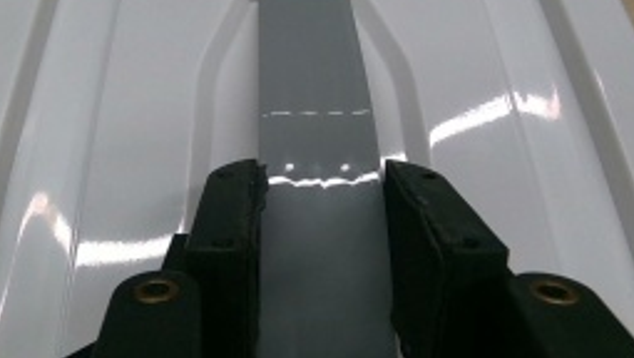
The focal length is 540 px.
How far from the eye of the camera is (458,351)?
0.080 meters

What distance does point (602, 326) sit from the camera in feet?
0.218

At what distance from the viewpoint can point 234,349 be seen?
79 millimetres

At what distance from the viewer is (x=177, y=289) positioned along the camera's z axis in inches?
2.76

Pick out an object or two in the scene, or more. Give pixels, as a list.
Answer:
- grey handle (317,95)
- glossy white lid (83,108)

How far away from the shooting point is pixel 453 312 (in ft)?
0.257
